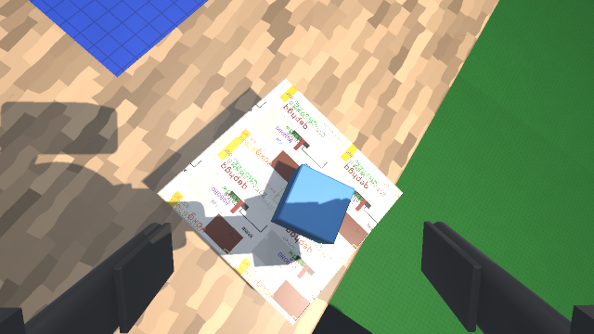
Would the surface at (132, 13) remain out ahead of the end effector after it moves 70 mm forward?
yep

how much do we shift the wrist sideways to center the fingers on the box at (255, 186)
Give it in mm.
left 24 mm

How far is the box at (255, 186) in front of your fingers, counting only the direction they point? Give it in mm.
77 mm

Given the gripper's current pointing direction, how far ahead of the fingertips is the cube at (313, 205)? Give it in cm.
5 cm

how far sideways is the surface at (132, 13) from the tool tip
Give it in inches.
left 5 in

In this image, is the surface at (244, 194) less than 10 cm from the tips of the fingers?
yep

